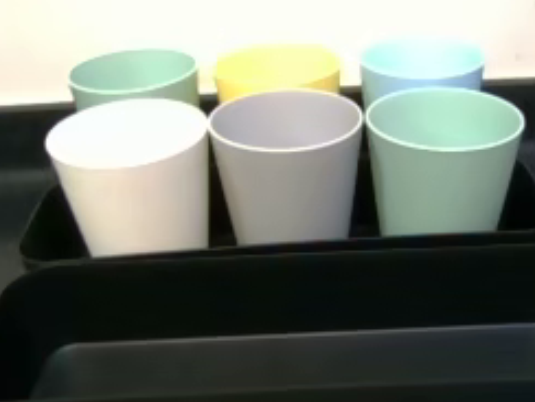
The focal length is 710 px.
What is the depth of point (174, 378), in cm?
32.7
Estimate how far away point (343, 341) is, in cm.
34.6
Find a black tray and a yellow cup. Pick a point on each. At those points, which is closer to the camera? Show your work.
Black tray: pixel (408, 348), depth ~ 34.2 cm
Yellow cup: pixel (262, 69), depth ~ 44.3 cm
Depths: 34.2 < 44.3
Closer to the camera: black tray
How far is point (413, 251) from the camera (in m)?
0.33
